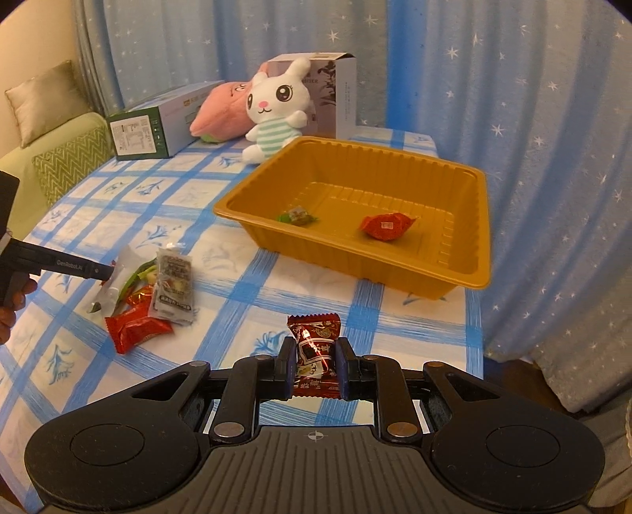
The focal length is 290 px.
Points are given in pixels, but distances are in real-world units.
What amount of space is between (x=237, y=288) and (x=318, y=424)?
16.6 centimetres

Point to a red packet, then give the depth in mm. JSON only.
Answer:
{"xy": [385, 225], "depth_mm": 325}

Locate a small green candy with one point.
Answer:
(296, 216)

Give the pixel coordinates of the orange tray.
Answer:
(466, 272)

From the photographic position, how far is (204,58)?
0.719m

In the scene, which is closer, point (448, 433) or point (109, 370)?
point (448, 433)

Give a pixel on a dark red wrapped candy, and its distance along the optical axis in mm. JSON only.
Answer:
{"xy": [316, 348], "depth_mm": 139}

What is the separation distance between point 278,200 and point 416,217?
18.3 centimetres

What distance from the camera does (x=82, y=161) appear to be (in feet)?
3.186

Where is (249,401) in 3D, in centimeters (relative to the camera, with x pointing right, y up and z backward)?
(-1.7, -3.2, -6.9)

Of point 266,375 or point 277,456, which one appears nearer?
point 277,456

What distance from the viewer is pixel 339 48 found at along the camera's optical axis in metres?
0.525

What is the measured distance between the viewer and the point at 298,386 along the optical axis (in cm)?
12.7

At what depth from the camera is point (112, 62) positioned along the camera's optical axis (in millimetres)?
904

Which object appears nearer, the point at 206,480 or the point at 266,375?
the point at 206,480

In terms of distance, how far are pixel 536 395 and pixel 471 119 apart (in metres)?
1.056

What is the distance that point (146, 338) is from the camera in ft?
0.850

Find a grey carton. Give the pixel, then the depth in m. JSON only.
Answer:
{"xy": [336, 94], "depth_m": 0.451}

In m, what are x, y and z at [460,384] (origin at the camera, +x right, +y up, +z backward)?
(0.043, -0.033, -0.076)

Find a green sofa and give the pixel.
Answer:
[59, 157]

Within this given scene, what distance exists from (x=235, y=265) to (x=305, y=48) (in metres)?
0.666

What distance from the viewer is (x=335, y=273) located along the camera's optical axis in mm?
317

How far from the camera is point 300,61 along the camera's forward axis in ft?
1.332
